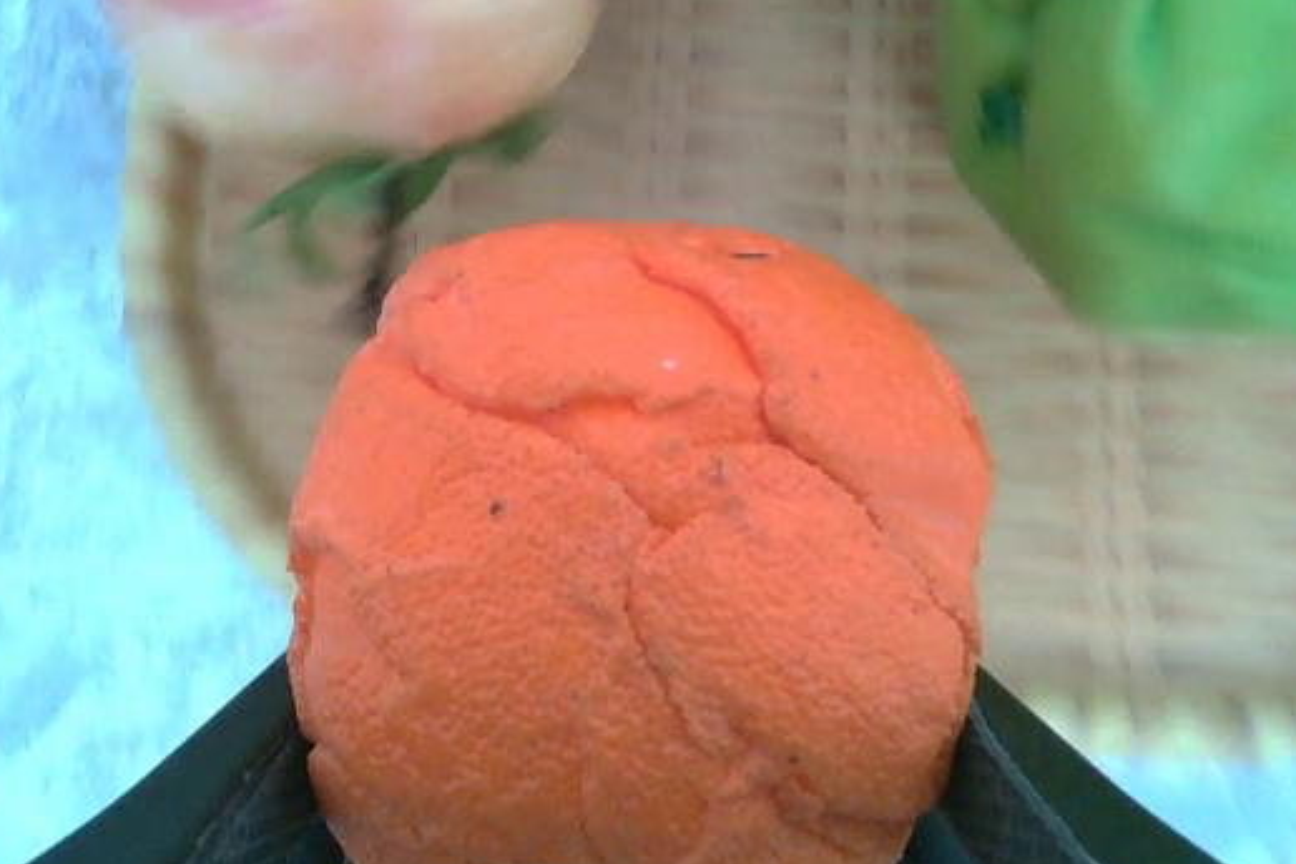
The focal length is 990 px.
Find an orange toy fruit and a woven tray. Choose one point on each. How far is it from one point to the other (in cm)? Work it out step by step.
Orange toy fruit: at (639, 566), depth ~ 6.7 cm
Woven tray: at (782, 66), depth ~ 14.1 cm
Difference in the image plane ~ 5.8 cm
Depth difference = 14.1 - 6.7 = 7.4 cm
Distance = sqrt(difference in the image plane**2 + depth difference**2) = sqrt(5.8**2 + 7.4**2) = 9.4 cm
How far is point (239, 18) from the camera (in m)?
0.09
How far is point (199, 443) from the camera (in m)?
0.12
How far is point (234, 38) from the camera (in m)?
0.09
